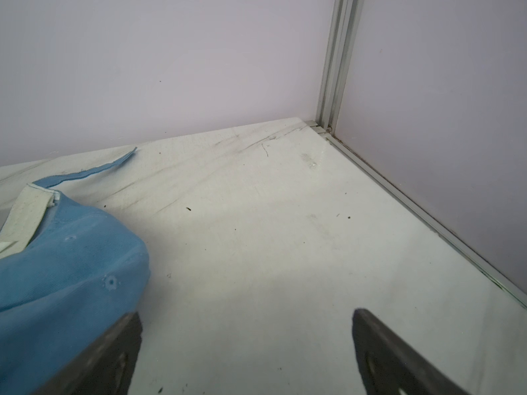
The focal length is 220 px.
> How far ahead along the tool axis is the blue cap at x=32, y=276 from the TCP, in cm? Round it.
4 centimeters
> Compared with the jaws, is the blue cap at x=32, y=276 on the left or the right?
Left
